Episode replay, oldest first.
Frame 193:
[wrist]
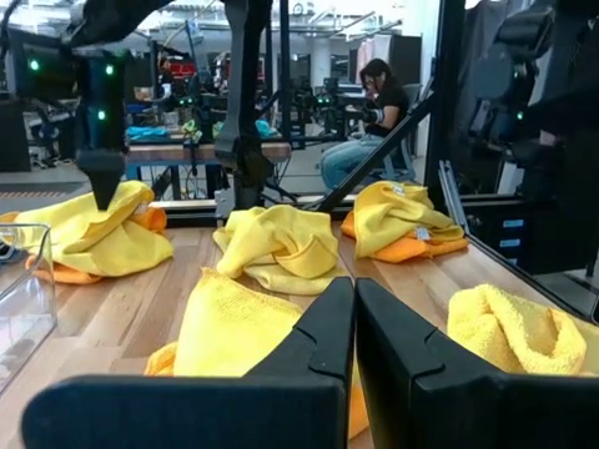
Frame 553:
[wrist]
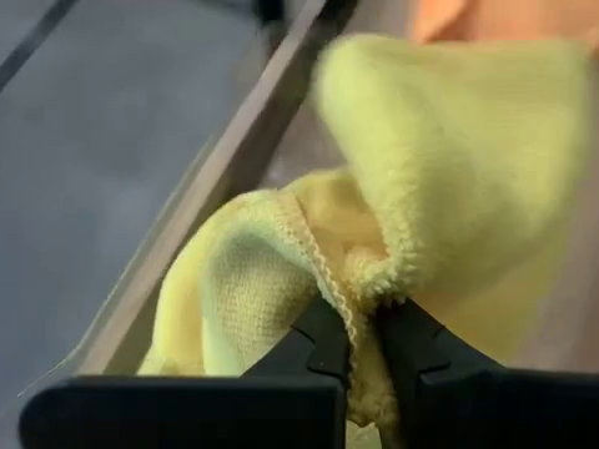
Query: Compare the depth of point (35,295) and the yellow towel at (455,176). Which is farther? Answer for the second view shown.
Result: Point (35,295) is farther.
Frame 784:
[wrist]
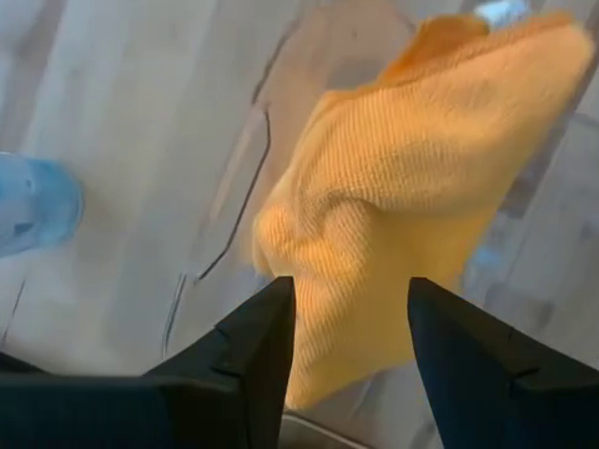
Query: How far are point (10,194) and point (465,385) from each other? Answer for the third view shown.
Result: Straight line: 233 millimeters.
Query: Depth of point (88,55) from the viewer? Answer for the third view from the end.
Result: Somewhere near 520 millimeters.
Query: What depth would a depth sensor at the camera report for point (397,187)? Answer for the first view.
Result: It's roughly 674 millimeters from the lens.
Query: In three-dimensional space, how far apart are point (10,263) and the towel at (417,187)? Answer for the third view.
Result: My estimate is 279 millimeters.
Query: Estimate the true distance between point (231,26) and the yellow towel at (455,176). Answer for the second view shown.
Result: roughly 1578 millimeters
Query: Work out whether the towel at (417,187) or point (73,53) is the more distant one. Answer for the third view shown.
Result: Point (73,53) is more distant.
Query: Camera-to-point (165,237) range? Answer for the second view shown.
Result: Maybe 284 millimeters.
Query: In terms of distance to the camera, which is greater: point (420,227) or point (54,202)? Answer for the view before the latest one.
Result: Point (54,202) is more distant.
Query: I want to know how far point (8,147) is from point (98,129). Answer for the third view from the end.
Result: roughly 5151 millimeters
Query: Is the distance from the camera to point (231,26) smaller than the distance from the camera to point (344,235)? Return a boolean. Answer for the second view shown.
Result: false
